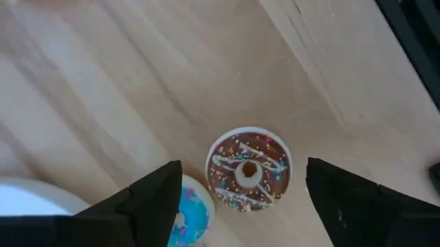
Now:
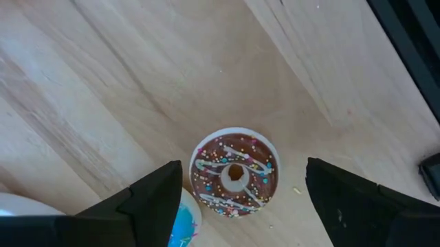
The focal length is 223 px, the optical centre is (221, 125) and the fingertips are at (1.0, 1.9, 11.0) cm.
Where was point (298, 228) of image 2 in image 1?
[307, 226]
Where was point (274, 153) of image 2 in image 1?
[287, 152]
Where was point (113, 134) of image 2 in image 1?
[135, 130]
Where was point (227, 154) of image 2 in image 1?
[243, 151]
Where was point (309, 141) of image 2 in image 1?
[320, 142]
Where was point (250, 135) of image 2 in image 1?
[265, 134]
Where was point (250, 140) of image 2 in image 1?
[265, 139]
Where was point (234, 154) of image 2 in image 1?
[249, 151]
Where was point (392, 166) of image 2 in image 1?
[402, 169]
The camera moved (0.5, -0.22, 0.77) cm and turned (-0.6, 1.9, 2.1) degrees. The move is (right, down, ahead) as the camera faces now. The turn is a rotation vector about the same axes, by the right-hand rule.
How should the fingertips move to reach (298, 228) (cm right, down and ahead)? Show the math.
Same point in image 1: (307, 226)
Lens distortion: small
Corrected for the turn = (307, 226) rotated by (0.6, -1.9, -2.1) degrees = (302, 219)
Parallax in y = 219 - 228 = -9 px, too small to triangulate
Depth by eye ≈ 14.1 cm
Right of the camera = (x - centre x) × depth / focal length = (298 - 221) × 14.1 / 223 = 4.9 cm
Down from the camera = (y - centre y) × depth / focal length = (228 - 125) × 14.1 / 223 = 6.5 cm
Offset = (right, down, depth) - fingertips = (4.9, 6.5, 14.1) - (1.0, 1.9, 11.0) = (3.9, 4.6, 3.1) cm
If I closed now, would that point be between the fingertips? no
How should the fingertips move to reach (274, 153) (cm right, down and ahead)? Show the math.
Same point in image 1: (287, 152)
Lens distortion: small
Corrected for the turn = (287, 152) rotated by (0.6, -1.9, -2.1) degrees = (280, 147)
Parallax in x = 280 - 274 = 6 px, too small to triangulate
Depth by eye ≈ 11.6 cm
Right of the camera = (x - centre x) × depth / focal length = (274 - 221) × 11.6 / 223 = 2.8 cm
Down from the camera = (y - centre y) × depth / focal length = (153 - 125) × 11.6 / 223 = 1.5 cm
Offset = (right, down, depth) - fingertips = (2.8, 1.5, 11.6) - (1.0, 1.9, 11.0) = (1.8, -0.4, 0.6) cm
If I closed now, would that point be between the fingertips? maybe
